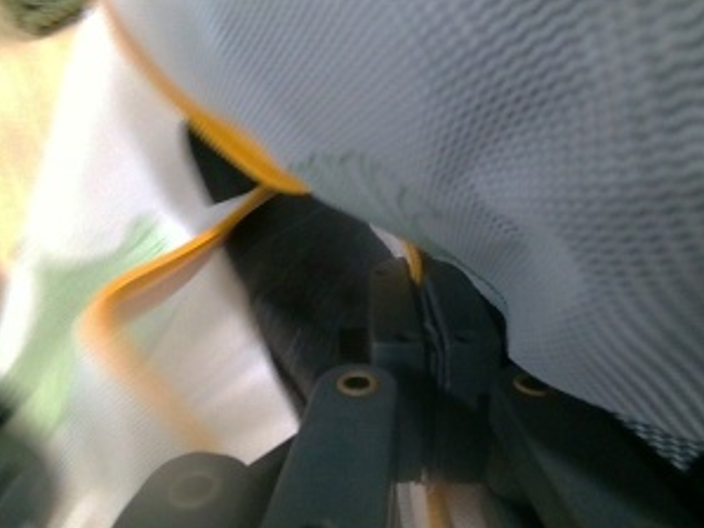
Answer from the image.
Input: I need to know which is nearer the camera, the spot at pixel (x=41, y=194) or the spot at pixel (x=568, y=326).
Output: spot at pixel (x=568, y=326)
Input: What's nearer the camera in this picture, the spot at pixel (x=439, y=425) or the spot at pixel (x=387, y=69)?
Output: spot at pixel (x=387, y=69)
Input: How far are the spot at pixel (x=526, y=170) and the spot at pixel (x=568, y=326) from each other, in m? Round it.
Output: 0.02
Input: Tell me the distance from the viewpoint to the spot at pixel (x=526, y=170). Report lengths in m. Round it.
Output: 0.05
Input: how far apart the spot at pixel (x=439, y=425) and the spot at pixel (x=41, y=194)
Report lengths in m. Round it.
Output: 0.15
